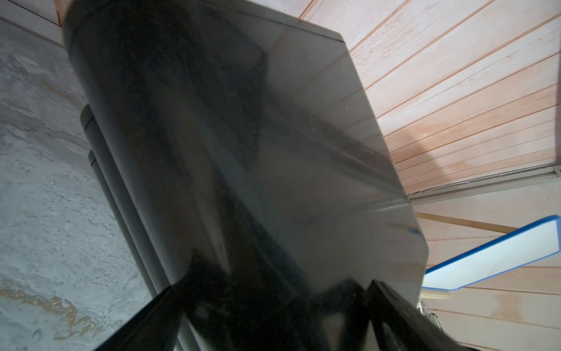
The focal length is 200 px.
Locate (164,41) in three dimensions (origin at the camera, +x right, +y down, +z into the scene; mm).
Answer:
(-46, -53, 81)

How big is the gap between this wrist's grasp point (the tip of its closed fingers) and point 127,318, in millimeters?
167

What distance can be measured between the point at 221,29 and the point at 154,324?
0.123 meters

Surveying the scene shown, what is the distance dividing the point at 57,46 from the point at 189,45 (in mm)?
219

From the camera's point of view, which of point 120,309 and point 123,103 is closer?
point 123,103

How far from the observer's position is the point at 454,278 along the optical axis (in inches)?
15.03

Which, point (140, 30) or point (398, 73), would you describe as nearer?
point (140, 30)

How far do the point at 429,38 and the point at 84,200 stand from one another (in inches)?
15.85

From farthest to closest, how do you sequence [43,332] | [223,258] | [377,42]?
[377,42], [43,332], [223,258]

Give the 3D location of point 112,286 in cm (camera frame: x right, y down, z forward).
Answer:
(-14.5, 8.8, 17.4)

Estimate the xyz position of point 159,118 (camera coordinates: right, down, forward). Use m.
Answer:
(-0.045, -0.022, 0.076)

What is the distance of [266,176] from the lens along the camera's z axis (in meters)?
0.089

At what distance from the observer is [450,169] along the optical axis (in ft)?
1.735

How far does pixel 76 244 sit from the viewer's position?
16.7 centimetres

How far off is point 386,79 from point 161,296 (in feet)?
1.133

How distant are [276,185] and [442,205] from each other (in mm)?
777

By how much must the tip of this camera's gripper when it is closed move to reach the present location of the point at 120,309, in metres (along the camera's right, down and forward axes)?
(-0.137, 0.057, 0.078)

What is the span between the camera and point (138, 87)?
7.6 cm

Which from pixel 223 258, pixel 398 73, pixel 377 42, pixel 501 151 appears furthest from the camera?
pixel 501 151

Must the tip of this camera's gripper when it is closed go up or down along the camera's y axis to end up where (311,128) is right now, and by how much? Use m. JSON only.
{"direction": "up", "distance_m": 0.080}

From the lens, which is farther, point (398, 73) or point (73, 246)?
point (398, 73)

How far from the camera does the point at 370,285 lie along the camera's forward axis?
92mm

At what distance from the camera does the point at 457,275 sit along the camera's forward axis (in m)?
0.368

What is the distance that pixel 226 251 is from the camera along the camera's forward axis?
0.233ft

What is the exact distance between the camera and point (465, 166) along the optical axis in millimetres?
514

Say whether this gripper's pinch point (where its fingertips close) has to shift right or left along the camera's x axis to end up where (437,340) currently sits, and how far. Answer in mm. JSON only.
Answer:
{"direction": "right", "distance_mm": 50}
